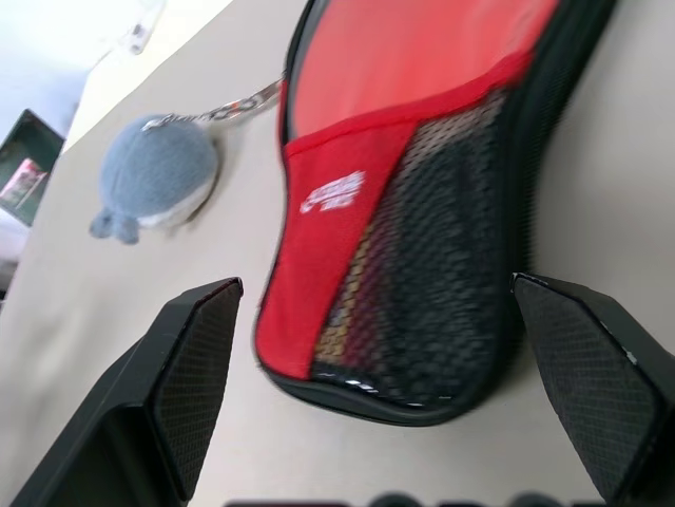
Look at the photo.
Operator: Next, the distance between the point at (132, 469) and the point at (387, 136).
A. 0.141 m
B. 0.202 m
C. 0.099 m
D. 0.289 m
Robot: A
Operator: Next, the distance between the point at (628, 426) and the point at (184, 118).
A. 0.285 m
B. 0.513 m
C. 0.924 m
D. 1.664 m
Robot: A
Operator: Next, the distance between the point at (234, 151) and the point at (180, 213).
A. 0.030 m
B. 0.059 m
Robot: B
Operator: Which is closest to the camera between the point at (234, 151) and the point at (628, 426)?
A. the point at (628, 426)
B. the point at (234, 151)
Robot: A
Operator: At what distance from the camera does the point at (132, 469) appear?
A. 0.110 m
B. 0.061 m
C. 0.034 m
Robot: B
Operator: Is it the case that the point at (387, 136) is closer to the camera than the point at (180, 213)?
A. No
B. Yes
Robot: B
Operator: Which lies at a shorter distance from the camera: the point at (184, 118) or the point at (592, 308)?
A. the point at (184, 118)
B. the point at (592, 308)
Robot: B
